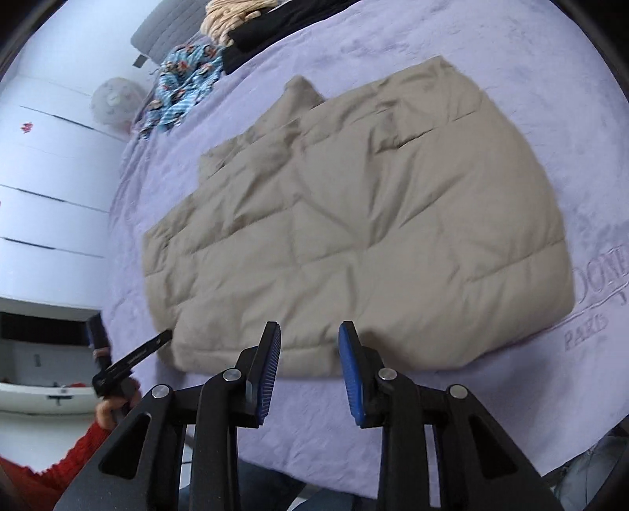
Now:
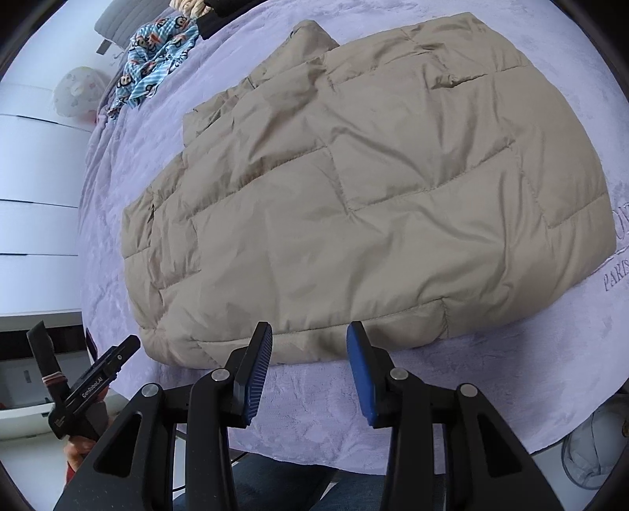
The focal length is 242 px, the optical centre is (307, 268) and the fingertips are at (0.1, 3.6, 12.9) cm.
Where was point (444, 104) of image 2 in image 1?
[384, 167]
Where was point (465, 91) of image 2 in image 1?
[407, 151]
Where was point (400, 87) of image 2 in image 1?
[351, 153]
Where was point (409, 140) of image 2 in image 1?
[349, 204]
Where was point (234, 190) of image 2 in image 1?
[225, 236]
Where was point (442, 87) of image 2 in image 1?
[387, 149]
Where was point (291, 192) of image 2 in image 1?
[261, 244]
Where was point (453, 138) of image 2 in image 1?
[381, 203]
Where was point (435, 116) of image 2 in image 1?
[371, 182]
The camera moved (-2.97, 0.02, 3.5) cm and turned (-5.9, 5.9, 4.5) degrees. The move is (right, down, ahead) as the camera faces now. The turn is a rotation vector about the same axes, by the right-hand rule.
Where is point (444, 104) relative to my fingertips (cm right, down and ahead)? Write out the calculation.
In image 1: (384, 167)
Lens distortion: too large to triangulate
Depth by eye ≈ 12.0 cm
Right of the camera ≈ 9.6 cm
Down from the camera ≈ -11.5 cm
Offset = (right, down, depth) - fingertips = (9.6, -11.5, 12.0) - (0.1, 3.6, 12.9) = (9.5, -15.1, -0.9) cm
Would the fingertips close on that exact spot? no
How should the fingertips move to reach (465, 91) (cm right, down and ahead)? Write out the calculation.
In image 1: (407, 151)
Lens distortion: too large to triangulate
Depth by eye ≈ 11.2 cm
Right of the camera ≈ 11.6 cm
Down from the camera ≈ -13.0 cm
Offset = (right, down, depth) - fingertips = (11.6, -13.0, 11.2) - (0.1, 3.6, 12.9) = (11.5, -16.6, -1.7) cm
Would the fingertips close on that exact spot? no
